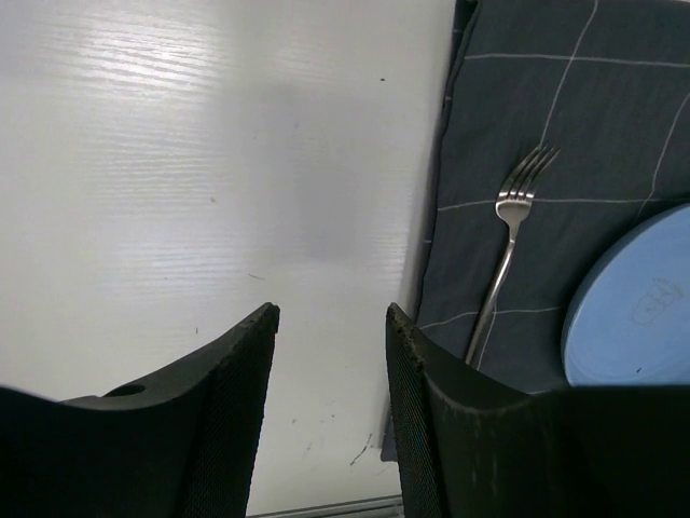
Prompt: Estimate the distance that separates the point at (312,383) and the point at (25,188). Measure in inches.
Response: approx. 8.7 in

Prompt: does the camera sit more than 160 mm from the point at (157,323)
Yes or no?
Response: yes

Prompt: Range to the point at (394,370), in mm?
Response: approx. 122 mm

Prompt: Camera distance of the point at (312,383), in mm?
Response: approx. 324 mm

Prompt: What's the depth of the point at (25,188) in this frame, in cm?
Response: approx. 22.3 cm

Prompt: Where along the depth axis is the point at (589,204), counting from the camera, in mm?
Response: approx. 297 mm

